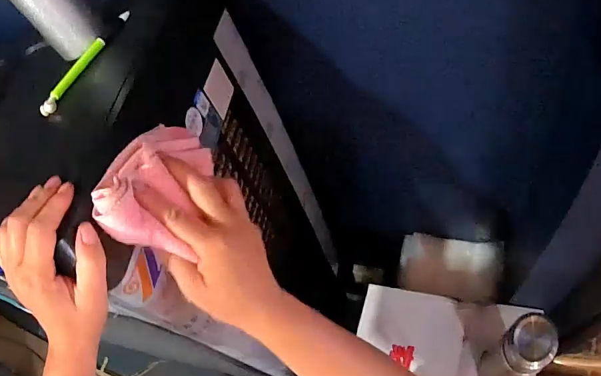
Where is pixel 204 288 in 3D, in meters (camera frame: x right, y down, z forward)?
(-0.069, 0.073, 0.288)

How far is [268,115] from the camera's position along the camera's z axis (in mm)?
559

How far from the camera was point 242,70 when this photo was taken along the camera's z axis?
1.614 ft

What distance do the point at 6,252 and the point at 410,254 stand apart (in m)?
0.791

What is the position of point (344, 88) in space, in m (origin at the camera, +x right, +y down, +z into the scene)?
(0.068, -0.146, 0.594)

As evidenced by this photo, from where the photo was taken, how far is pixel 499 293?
2.443 feet

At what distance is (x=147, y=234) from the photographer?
26.8 cm

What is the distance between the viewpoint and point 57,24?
336 millimetres

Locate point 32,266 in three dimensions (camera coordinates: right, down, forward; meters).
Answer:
(-0.174, 0.051, 0.225)

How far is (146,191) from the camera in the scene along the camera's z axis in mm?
280

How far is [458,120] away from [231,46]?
378 mm

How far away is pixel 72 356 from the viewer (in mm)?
247

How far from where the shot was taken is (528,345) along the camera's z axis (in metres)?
0.448

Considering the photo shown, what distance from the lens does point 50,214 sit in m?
0.236
